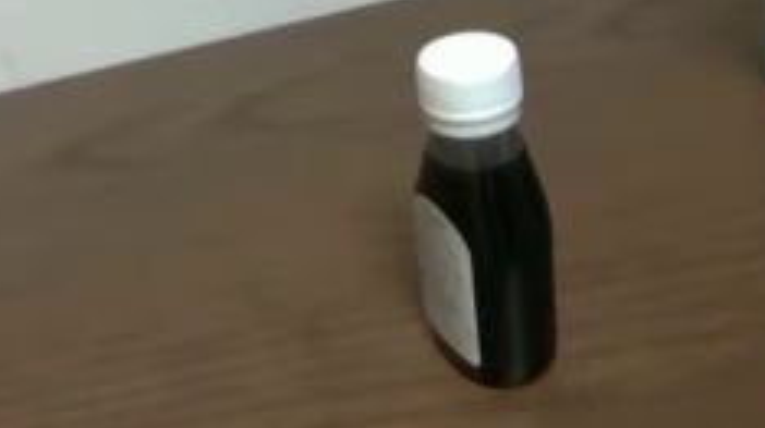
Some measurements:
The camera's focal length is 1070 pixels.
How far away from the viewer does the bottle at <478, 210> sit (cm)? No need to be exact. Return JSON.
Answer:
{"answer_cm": 31}
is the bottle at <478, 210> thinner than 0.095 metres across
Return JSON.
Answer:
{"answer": true}
